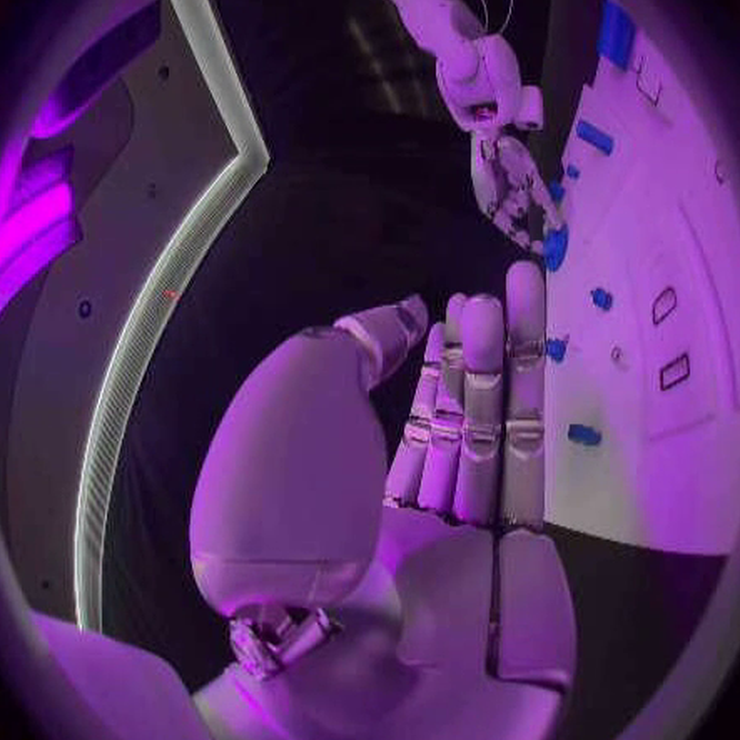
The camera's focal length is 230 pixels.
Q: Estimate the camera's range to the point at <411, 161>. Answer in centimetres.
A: roughly 102.4 centimetres
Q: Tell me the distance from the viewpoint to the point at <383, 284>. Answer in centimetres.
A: roughly 85.9 centimetres
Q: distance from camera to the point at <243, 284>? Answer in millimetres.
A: roughly 924 millimetres
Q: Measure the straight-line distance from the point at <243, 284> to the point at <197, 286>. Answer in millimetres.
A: roughly 283 millimetres
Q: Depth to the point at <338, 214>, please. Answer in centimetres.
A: roughly 98.7 centimetres
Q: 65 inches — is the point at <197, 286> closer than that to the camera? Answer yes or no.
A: yes
